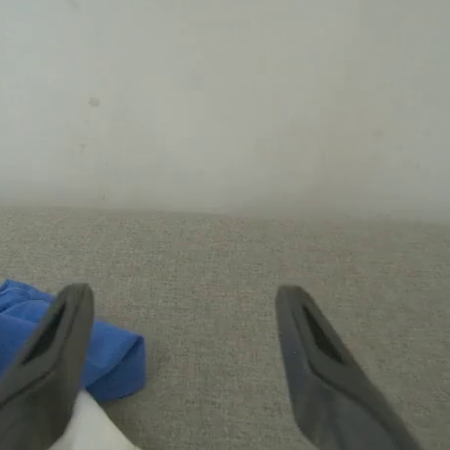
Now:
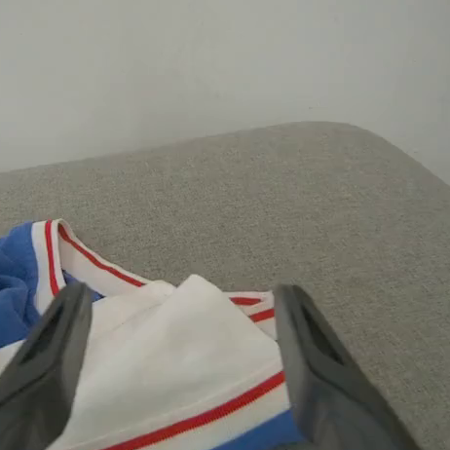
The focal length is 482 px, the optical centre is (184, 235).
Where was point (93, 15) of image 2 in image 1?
[309, 56]
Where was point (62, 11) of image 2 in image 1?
[276, 45]
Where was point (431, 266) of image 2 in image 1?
out of view
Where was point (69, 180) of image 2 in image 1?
[250, 265]
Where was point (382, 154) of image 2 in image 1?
out of view
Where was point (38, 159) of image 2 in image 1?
[195, 189]
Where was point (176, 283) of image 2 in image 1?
out of view
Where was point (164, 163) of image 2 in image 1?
[361, 267]
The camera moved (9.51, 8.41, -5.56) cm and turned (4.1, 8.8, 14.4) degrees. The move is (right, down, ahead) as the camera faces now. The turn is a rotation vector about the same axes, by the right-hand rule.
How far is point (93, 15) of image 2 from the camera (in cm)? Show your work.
Match in image 1: (309, 56)
Lens distortion: small
Without the rotation = (309, 56) rotated by (-4.1, -8.8, -14.4) degrees = (189, 82)
Shift in x = 189 - 93 = 96 px
Pixels from centre = 189 - 184 = 5 px
Depth = (focal length * move right - pixels from centre * move ahead) / shift = (482 * 9.51 - 5 * (-5.56)) / 96 = (4583.82 - (-27.8)) / 96 = 4611.62 / 96 = 48.0 cm
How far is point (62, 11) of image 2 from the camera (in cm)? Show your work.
Match in image 1: (276, 45)
Lens distortion: small
Without the rotation = (276, 45) rotated by (-4.1, -8.8, -14.4) degrees = (156, 78)
Shift in x = 156 - 62 = 94 px
Pixels from centre = 156 - 184 = -28 px
Depth = (focal length * move right - pixels from centre * move ahead) / shift = (482 * 9.51 - (-28) * (-5.56)) / 94 = (4583.82 - 155.68) / 94 = 4428.14 / 94 = 47.1 cm
